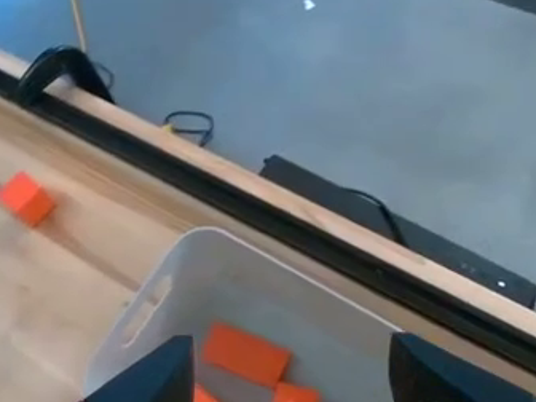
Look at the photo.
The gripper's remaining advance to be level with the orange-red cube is 33.6 cm.
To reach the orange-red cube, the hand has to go left.
